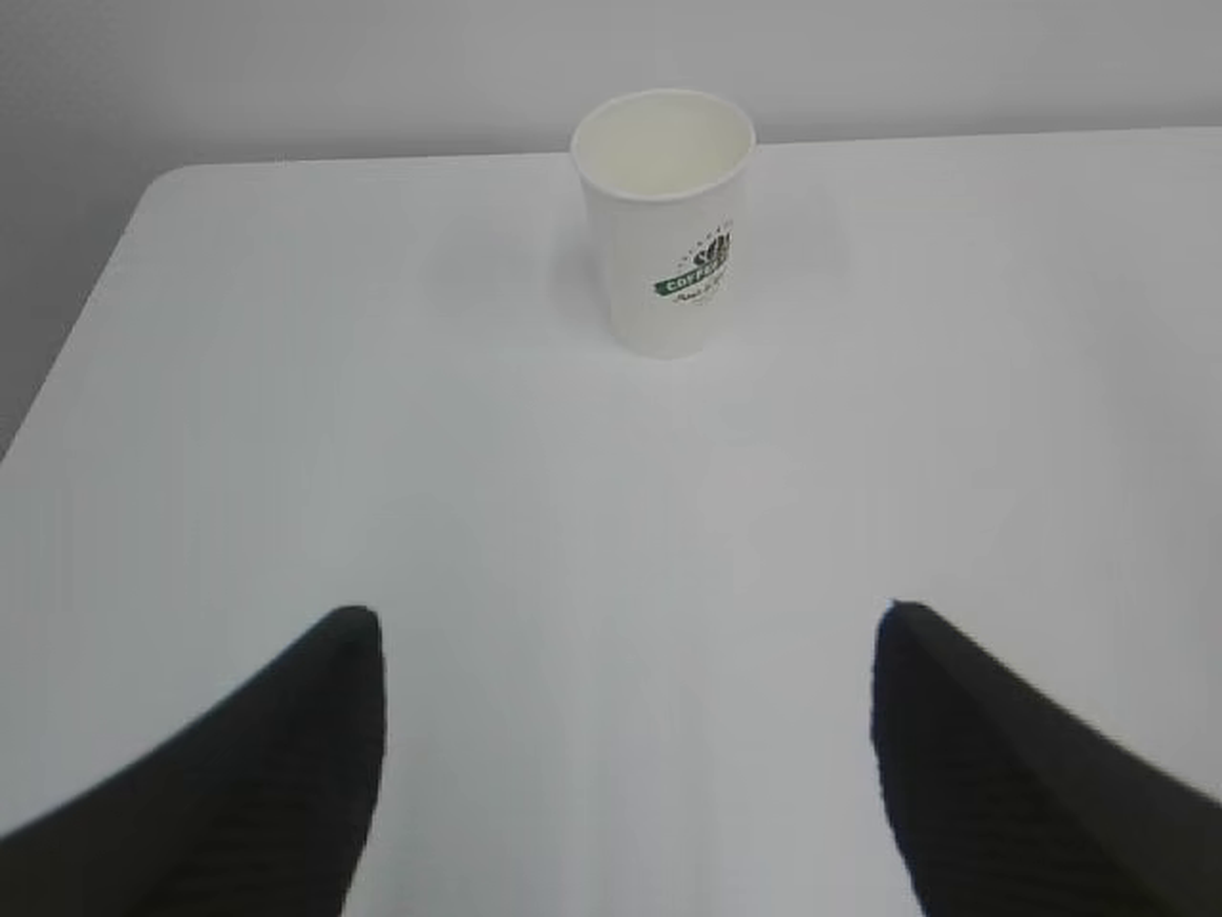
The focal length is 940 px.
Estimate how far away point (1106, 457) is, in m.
0.453
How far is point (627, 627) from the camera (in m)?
0.406
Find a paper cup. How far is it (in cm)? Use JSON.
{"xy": [659, 153], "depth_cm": 48.8}
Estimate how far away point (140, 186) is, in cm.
68.9
